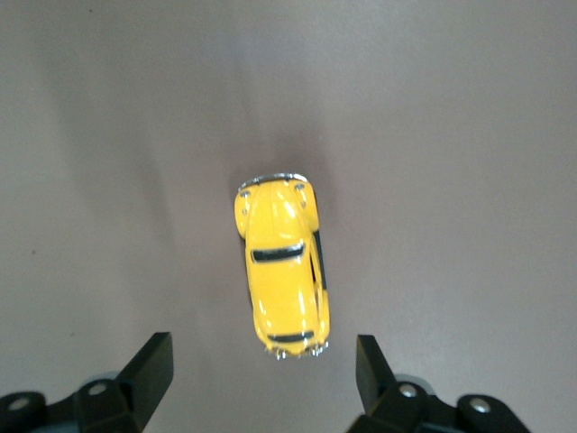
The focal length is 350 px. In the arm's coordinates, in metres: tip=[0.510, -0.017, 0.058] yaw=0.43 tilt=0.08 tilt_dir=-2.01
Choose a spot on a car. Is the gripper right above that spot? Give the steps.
Car: at (281, 275)
Going straight down, the gripper lands at: (273, 317)
Error right in the picture ≈ 0.005 m
Error up in the picture ≈ 0.024 m
Picture right, in the arm's axes = (cos(yaw), sin(yaw)) = (cos(0.43), sin(0.43)) = (0.909, 0.417)
Picture up, in the arm's axes = (-sin(yaw), cos(yaw)) = (-0.417, 0.909)
Move = error right × picture right + error up × picture up = 0.005 × (0.909, 0.417) + 0.024 × (-0.417, 0.909) = (-0.005, 0.024) m
New position = tip + move = (0.510, -0.017) + (-0.005, 0.024) = (0.505, 0.007) m
Length of the move = √((-0.005)² + 0.024²) = 0.025 m
Lined up (within 0.02 m)? 0.025 ≥ 0.02, so no
